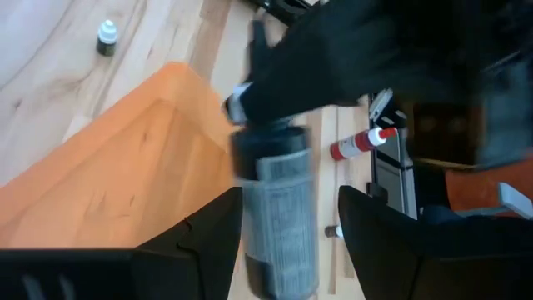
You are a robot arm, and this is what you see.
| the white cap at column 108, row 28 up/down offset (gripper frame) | 0.08 m up. |
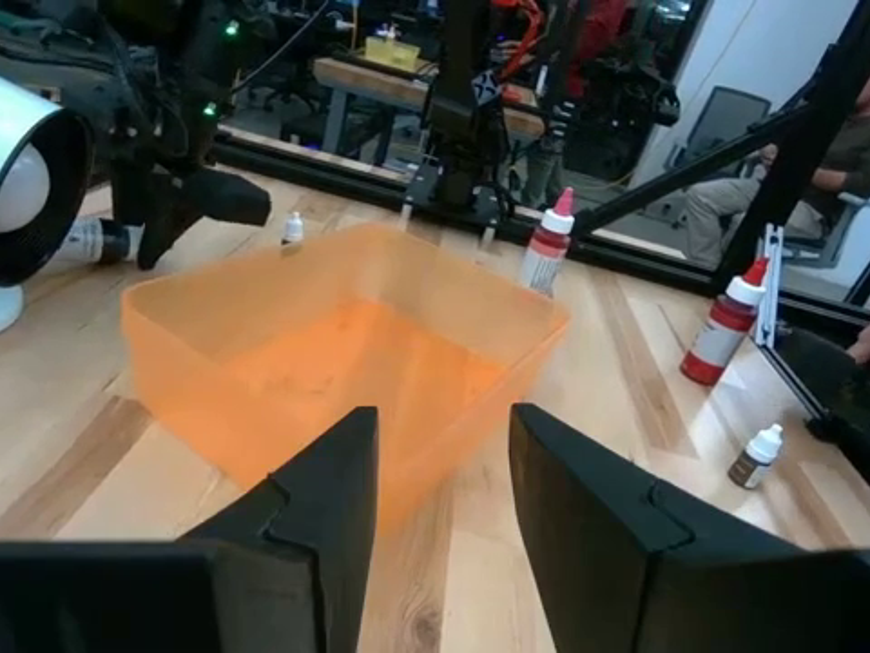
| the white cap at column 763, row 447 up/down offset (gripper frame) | 0.16 m down. |
